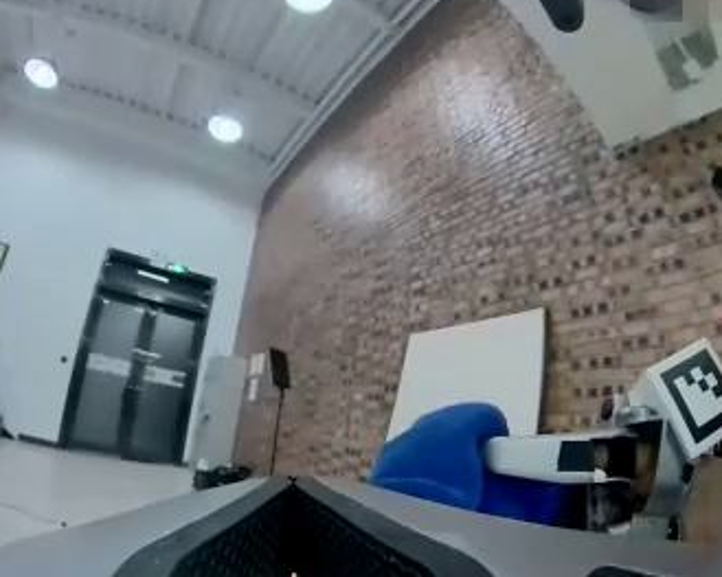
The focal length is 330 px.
Question: need distance the cloth at pixel <448, 455> to the surface at <538, 450>
Answer: Looks like 0.06 m.

Question: Q: distance between the surface at <163, 492> and the surface at <183, 433>?
Answer: I get 1.67 m.

Question: Between the cloth at pixel <448, 455> and the surface at <264, 69>, which is further from where the shot was taken?
Answer: The surface at <264, 69> is farther.

Question: Would you say the surface at <183, 433> or the surface at <396, 187> is farther from the camera?
Answer: The surface at <183, 433> is the more distant one.

Question: How far does the surface at <1, 459> lie from the point of view of this shot?
Answer: I'd estimate 1.94 m.

Question: What's the camera depth reading for the surface at <409, 310>?
Answer: Approximately 2.40 m.

